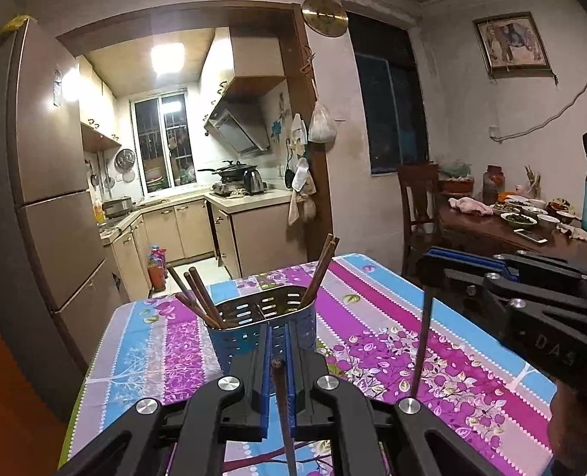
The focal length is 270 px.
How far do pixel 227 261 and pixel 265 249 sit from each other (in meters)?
0.61

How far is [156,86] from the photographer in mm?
2725

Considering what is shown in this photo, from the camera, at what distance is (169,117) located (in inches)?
121.92

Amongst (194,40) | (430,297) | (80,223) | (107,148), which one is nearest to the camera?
(430,297)

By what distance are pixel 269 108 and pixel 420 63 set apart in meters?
1.48

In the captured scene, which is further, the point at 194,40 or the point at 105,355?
the point at 194,40

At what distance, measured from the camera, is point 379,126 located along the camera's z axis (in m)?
1.80

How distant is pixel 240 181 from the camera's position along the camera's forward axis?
226.0 cm

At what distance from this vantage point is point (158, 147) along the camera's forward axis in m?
3.13

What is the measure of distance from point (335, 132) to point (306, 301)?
1.45 m

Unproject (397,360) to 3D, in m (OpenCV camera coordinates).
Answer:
(0.179, 0.202, 0.394)

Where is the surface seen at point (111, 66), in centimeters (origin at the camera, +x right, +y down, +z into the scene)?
(-170.3, -172.9, 173.8)

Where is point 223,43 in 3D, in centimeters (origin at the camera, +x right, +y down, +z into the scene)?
(-48.9, -149.4, 157.8)

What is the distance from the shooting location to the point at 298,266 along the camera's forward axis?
2.634 feet

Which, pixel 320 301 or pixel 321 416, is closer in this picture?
pixel 321 416

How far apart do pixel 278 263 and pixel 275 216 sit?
0.36m

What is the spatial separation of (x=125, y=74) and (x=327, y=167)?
2.42 meters

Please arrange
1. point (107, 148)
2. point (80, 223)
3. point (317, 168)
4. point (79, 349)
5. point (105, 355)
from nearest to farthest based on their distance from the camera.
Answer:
point (105, 355), point (79, 349), point (80, 223), point (317, 168), point (107, 148)

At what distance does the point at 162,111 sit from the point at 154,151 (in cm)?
57.0

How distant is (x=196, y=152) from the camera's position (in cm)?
332.9

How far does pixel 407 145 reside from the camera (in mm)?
2020

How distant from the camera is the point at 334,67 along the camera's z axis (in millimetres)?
1483

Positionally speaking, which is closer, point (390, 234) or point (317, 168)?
point (317, 168)
